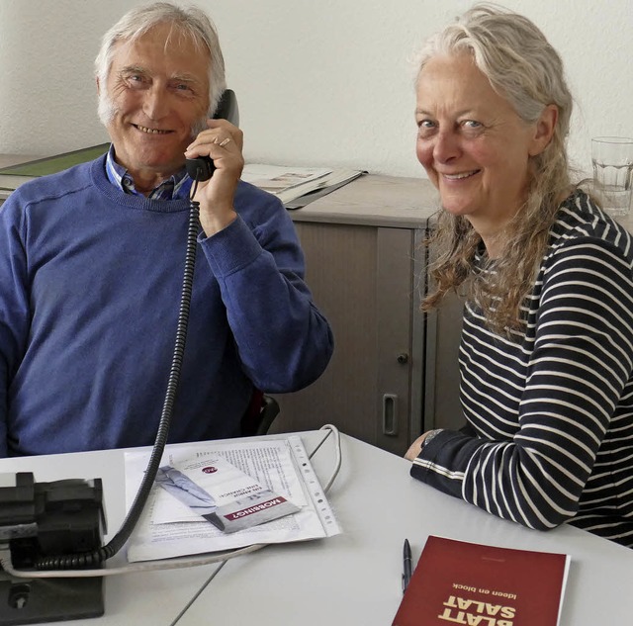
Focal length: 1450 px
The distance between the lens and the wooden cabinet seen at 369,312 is 9 ft.
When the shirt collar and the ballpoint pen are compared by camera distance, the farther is the shirt collar.
